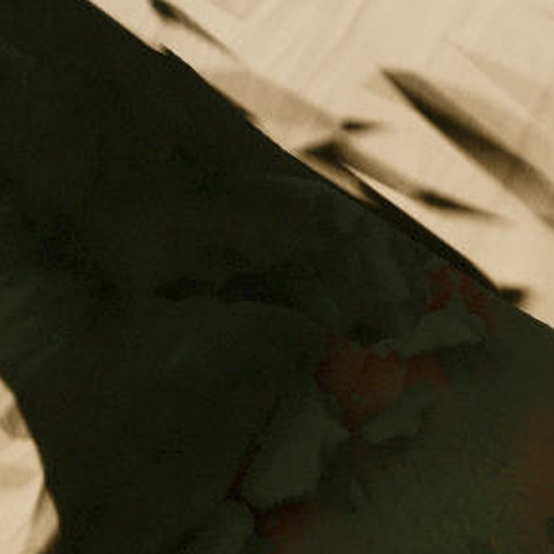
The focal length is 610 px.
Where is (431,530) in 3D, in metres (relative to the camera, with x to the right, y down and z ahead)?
(4.10, 7.02, 20.63)

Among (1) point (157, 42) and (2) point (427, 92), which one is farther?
(1) point (157, 42)

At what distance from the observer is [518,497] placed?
72.5 ft

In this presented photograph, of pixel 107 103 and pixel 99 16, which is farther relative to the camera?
pixel 107 103

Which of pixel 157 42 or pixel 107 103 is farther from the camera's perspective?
pixel 107 103

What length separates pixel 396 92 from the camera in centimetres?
805

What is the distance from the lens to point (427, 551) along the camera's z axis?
20060 millimetres

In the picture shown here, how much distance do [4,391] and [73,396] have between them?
1.53 metres

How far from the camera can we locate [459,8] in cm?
794

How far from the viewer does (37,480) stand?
12380 millimetres

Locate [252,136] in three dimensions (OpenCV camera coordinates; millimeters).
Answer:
(-438, -2393, 10147)

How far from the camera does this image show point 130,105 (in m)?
12.1

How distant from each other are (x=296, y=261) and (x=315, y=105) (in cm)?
565

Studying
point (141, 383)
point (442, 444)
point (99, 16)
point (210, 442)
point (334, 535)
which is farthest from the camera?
point (442, 444)

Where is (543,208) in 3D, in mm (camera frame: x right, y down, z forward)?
(2876, -853, 7539)

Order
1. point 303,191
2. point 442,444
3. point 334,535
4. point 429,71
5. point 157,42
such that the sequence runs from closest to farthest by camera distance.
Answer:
point 429,71
point 157,42
point 303,191
point 334,535
point 442,444

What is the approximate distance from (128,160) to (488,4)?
28.0ft

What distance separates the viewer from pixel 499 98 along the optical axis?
24.6 ft

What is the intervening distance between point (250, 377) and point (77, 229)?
234 inches

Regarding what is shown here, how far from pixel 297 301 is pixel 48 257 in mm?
6229

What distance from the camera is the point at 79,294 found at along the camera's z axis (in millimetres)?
14472

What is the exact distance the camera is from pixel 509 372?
2697 centimetres

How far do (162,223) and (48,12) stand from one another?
514 centimetres
